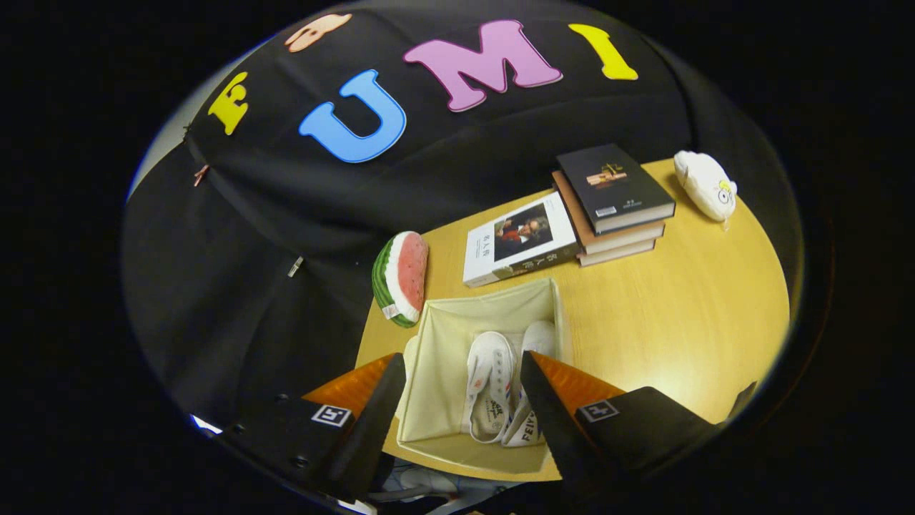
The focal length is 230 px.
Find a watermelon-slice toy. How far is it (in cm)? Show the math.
Position in the image: (400, 277)
Edges: (371, 276), (425, 281)
Span in the image = sqrt((425 - 371)^2 + (281 - 276)^2) = 54 px
Real span ≈ 14.0 cm
Distance from the camera = focal length * real span / span in the image = 230 * 14.0 / 54 = 59.6 cm
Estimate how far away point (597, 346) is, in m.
0.321
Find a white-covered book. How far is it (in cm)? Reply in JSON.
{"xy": [518, 239], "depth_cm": 48.0}
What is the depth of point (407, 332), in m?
0.579
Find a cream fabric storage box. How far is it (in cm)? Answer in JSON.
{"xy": [443, 343], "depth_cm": 35.9}
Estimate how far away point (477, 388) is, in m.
0.349
